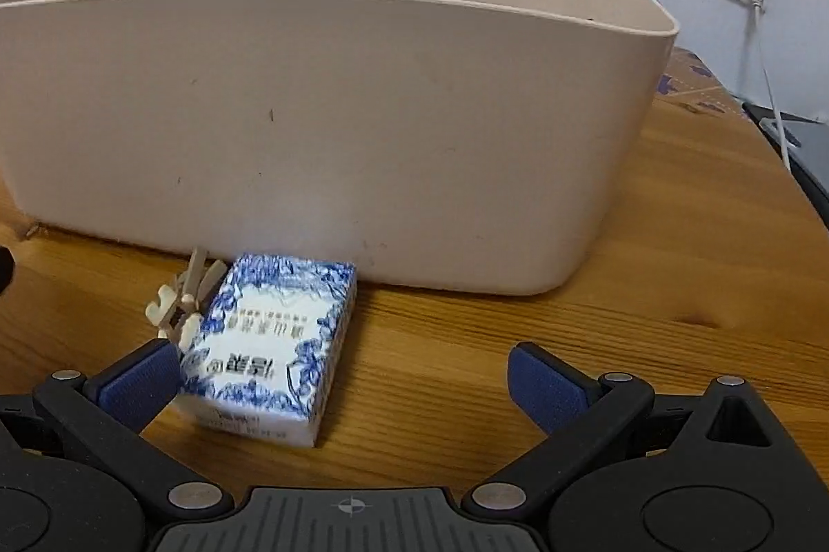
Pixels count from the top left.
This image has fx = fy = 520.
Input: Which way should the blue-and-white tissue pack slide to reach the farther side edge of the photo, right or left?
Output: Right.
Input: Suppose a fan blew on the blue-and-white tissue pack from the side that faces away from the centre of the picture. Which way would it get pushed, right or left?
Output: Right.
